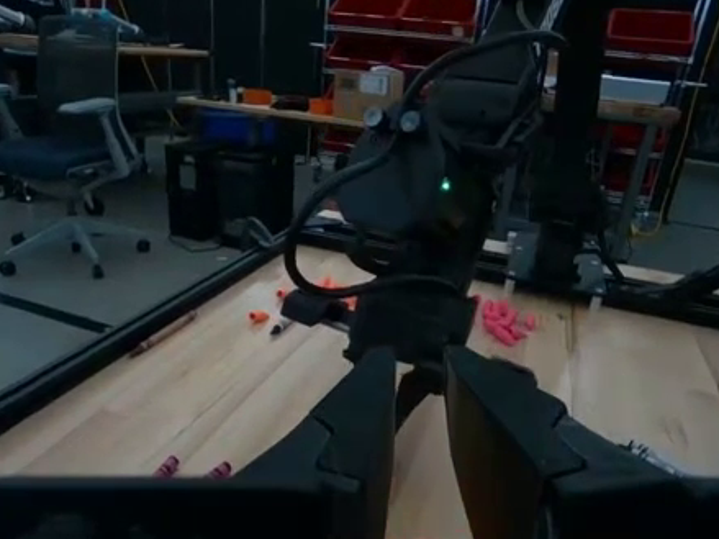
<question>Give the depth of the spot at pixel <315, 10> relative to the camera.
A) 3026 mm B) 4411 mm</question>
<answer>B</answer>
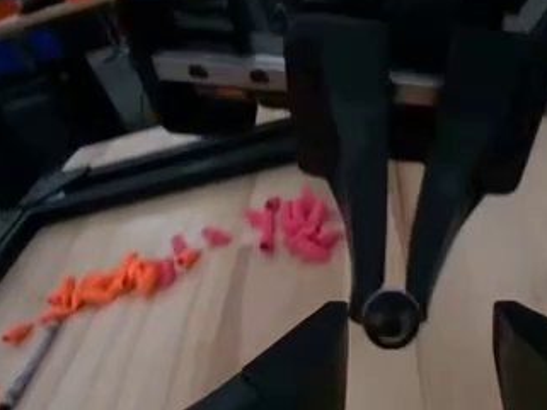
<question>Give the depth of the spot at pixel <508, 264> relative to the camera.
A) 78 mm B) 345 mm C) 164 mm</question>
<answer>B</answer>
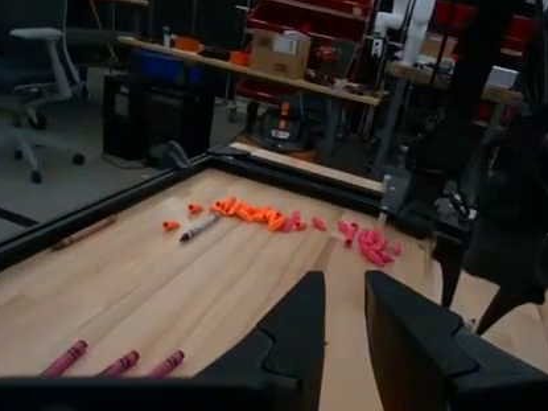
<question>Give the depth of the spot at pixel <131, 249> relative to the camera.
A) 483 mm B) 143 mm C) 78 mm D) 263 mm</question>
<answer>A</answer>
